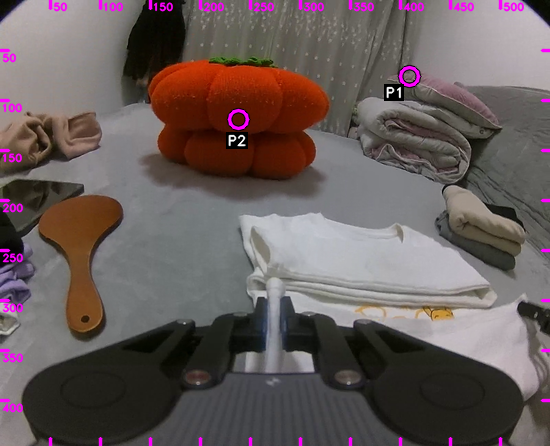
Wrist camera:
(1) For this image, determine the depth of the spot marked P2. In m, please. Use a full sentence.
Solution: The range from the camera to the spot marked P2 is 0.36m.
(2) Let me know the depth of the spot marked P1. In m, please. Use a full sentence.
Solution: The image puts the spot marked P1 at a depth of 0.99m.
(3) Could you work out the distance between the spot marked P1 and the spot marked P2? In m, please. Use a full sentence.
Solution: The real-world distance between the spot marked P1 and the spot marked P2 is approximately 1.19m.
